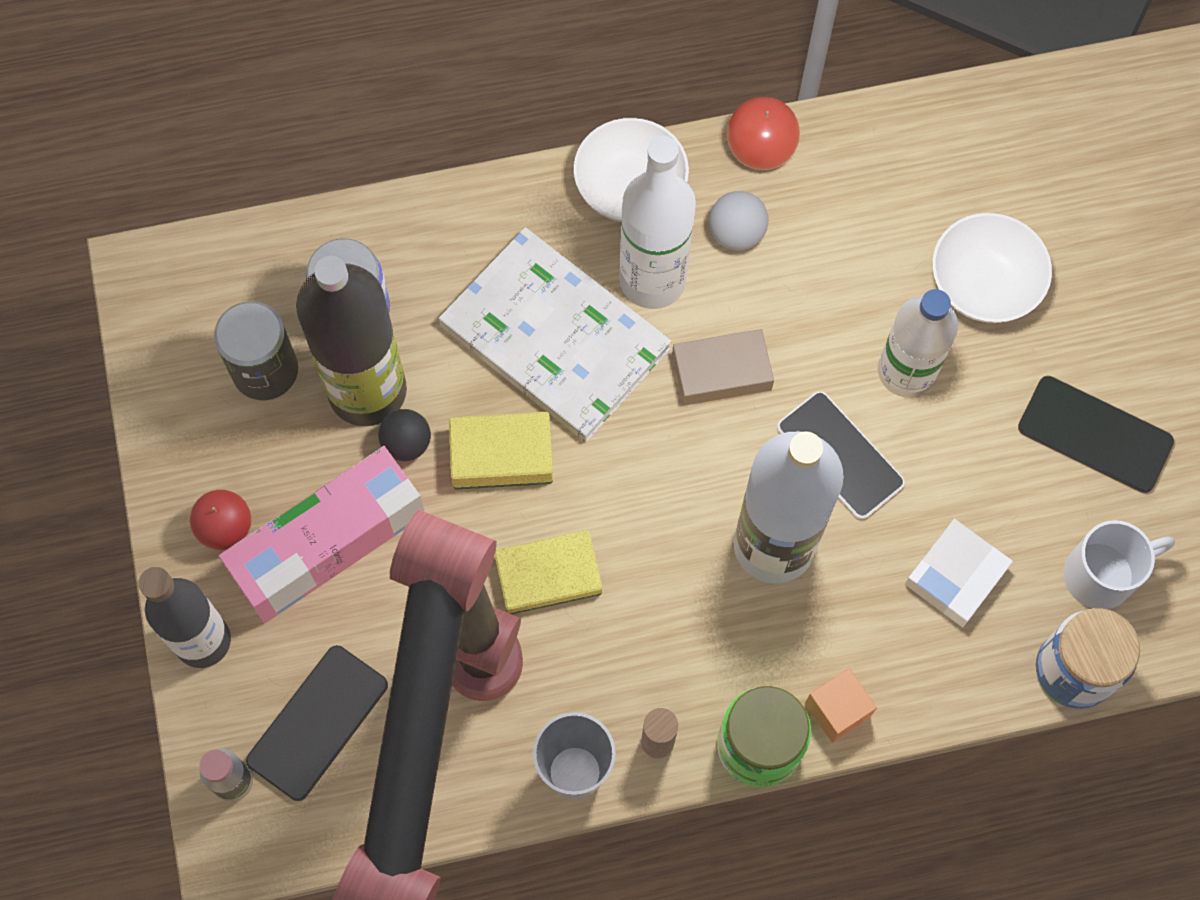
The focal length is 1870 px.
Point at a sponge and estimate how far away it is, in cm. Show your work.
Location: (500, 450)
Edges: (450, 453), (550, 447)
Apparent size = √((550 − 450)² + (453 − 447)²) = 100 px
Physical size ≈ 10.8 cm
Distance from the camera = focal length × physical size / apparent size = 1870 × 10.8 / 100 = 202.0 cm
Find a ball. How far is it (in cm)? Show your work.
Location: (738, 220)
Edges: (709, 220), (768, 220)
Apparent size = 768 − 709 = 59 px
Physical size ≈ 6.5 cm
Distance from the camera = focal length × physical size / apparent size = 1870 × 6.5 / 59 = 206.0 cm
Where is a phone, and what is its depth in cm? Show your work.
Location: (317, 723)
Edges: (271, 783), (362, 661)
Apparent size = √((362 − 271)² + (783 − 661)²) = 152 px
Physical size ≈ 15.4 cm
Distance from the camera = focal length × physical size / apparent size = 1870 × 15.4 / 152 = 189.5 cm
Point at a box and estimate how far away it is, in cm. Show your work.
Location: (958, 572)
Edges: (933, 605), (982, 540)
Apparent size = √((982 − 933)² + (605 − 540)²) = 81 px
Physical size ≈ 8.9 cm
Distance from the camera = focal length × physical size / apparent size = 1870 × 8.9 / 81 = 205.5 cm
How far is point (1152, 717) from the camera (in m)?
2.674
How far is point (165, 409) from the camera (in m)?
2.053
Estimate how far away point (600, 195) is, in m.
2.136
